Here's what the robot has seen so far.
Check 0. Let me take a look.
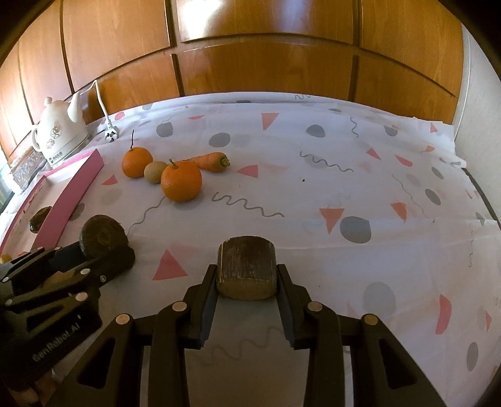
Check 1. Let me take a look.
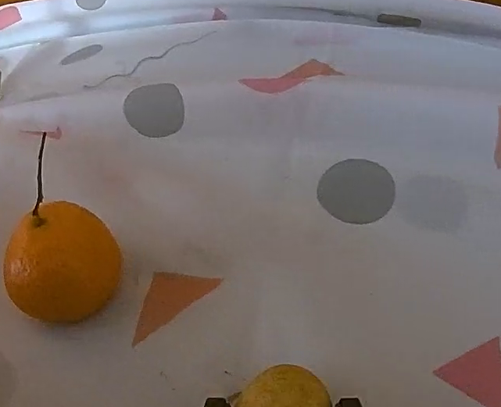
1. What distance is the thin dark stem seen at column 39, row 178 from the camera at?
7.9 inches
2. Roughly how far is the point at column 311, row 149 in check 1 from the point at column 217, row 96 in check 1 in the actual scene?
1.9 inches
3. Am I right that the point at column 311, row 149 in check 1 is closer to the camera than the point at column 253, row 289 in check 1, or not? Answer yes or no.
No
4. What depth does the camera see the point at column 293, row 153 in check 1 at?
7.9 inches
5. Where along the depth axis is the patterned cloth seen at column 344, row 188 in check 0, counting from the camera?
6.9 inches
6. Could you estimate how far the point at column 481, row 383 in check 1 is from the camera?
4.8 inches
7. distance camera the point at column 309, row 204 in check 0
6.4 inches
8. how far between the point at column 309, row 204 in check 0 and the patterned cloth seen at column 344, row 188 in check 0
2.0 inches
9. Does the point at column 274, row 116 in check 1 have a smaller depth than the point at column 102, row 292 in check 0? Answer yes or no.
No
